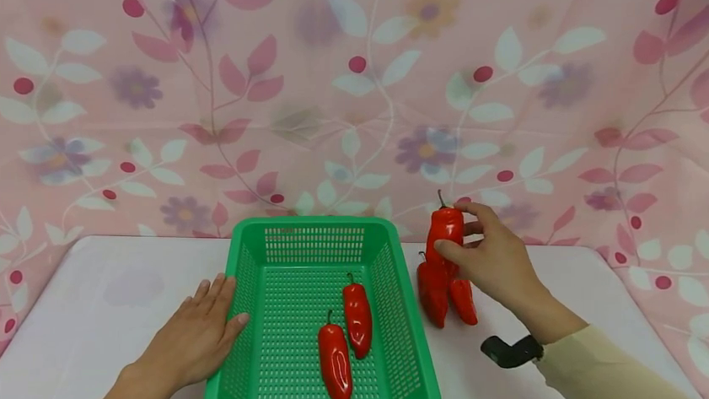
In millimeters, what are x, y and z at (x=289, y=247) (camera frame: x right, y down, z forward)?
(-114, 93, 676)

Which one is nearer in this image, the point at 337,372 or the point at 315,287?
the point at 337,372

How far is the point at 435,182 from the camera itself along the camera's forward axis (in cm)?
68.0

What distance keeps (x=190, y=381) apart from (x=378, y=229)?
1.241ft

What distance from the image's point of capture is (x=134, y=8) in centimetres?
44.6

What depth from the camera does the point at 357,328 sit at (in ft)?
1.92

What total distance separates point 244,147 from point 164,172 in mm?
154

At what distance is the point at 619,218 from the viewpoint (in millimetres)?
742

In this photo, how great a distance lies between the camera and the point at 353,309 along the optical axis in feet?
1.97

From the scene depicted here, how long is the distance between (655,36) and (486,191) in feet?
0.97

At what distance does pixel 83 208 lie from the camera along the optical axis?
0.67 metres

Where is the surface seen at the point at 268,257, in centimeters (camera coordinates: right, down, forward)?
(-15.1, 11.4, 67.9)

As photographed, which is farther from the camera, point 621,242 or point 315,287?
point 621,242

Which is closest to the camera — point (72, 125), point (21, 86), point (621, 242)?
point (21, 86)

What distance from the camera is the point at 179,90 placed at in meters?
0.54

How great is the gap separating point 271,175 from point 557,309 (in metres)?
0.44

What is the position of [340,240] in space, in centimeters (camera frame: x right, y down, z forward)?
(-2.5, 8.0, 68.6)

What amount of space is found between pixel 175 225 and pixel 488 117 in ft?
1.88

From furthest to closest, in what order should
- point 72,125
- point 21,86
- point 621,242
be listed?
point 621,242 > point 72,125 > point 21,86

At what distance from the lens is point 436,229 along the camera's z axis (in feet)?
1.80

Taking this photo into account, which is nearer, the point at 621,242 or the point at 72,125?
the point at 72,125

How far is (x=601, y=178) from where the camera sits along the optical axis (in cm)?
70.4

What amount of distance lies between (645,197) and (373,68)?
484 mm
